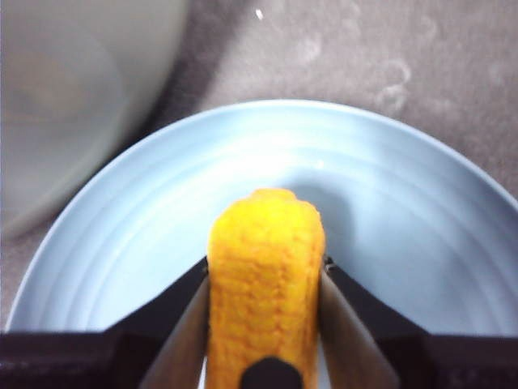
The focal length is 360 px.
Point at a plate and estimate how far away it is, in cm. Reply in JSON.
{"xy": [422, 227], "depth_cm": 13.1}
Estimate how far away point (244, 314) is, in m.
0.100
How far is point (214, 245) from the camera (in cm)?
11.0
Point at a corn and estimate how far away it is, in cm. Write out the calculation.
Location: (267, 242)
Edges: (264, 356), (267, 189)
Apparent size = √((267 - 264)² + (356 - 189)²) = 167 px
Real size ≈ 5.2 cm
Distance = focal length × real size / apparent size = 360 × 5.2 / 167 = 11.2 cm
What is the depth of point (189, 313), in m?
0.093
